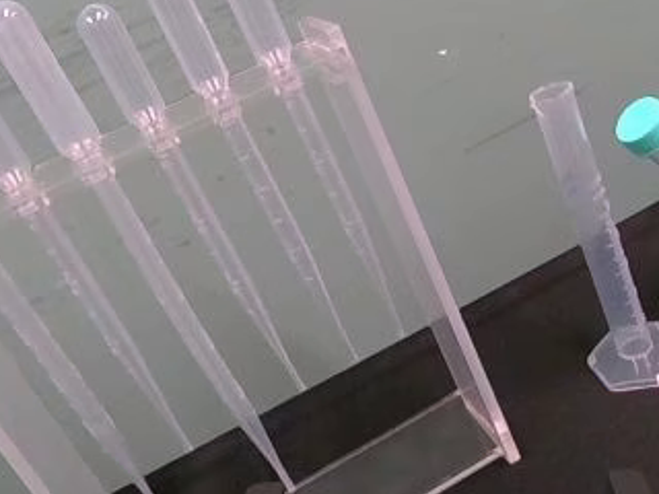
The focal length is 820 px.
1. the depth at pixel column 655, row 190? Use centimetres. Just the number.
69.3
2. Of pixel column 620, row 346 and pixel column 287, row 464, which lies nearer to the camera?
pixel column 620, row 346
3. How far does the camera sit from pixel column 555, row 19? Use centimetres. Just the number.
62.6
